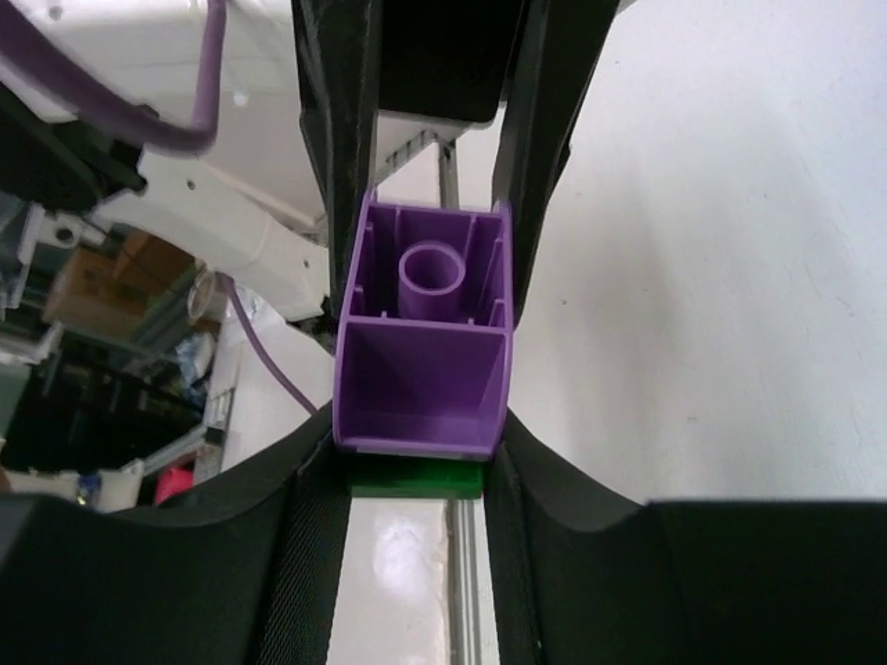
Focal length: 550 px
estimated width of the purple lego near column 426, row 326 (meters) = 0.033
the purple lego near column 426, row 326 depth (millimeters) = 104
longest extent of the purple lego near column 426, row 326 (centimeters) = 5.2
